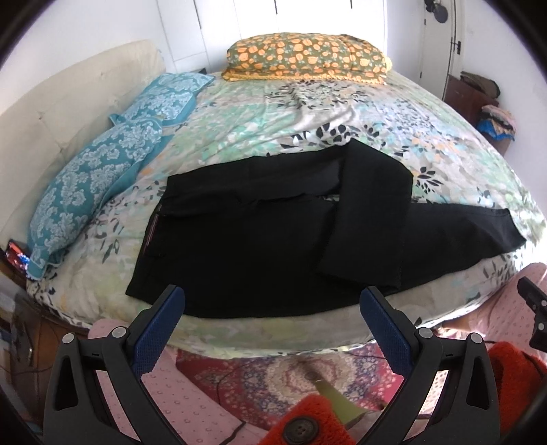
[request] From where the camera stands, is the surface at <191, 301> or the surface at <343, 97> closer? Reply in plain English.
[reply] Between the surface at <191, 301> and the surface at <343, 97>, the one more in the foreground is the surface at <191, 301>.
[request] For this image, determine the depth of the surface at <308, 361>. No need to be exact. Reply in plain English.
[reply] The camera sees the surface at <308, 361> at a depth of 58 cm.
[request] Please tell me the depth of the surface at <143, 210> as seen from the camera. No need to be exact. Reply in plain English.
[reply] From the viewpoint of this photo, the surface at <143, 210> is 47 cm away.
[request] Distance from camera: which is greater, the surface at <370, 259> or the surface at <91, 191>? Reply in plain English.
[reply] Measured from the camera, the farther of the surface at <370, 259> and the surface at <91, 191> is the surface at <91, 191>.
[request] depth of the surface at <351, 268>
No need to be exact. Reply in plain English.
[reply] The surface at <351, 268> lies at roughly 29 cm from the camera.
[request] Quick check: how far is the surface at <370, 259> from the surface at <143, 210>? No need to be exact. Reply in plain English.
[reply] The distance separating the surface at <370, 259> and the surface at <143, 210> is roughly 52 cm.
